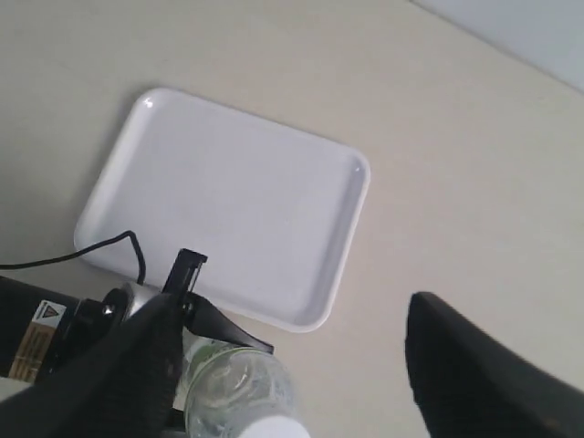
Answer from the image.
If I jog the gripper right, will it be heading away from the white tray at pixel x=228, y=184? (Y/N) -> Y
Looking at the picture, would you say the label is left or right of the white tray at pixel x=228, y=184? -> left
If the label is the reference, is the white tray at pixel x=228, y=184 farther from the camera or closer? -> farther
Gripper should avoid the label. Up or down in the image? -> up
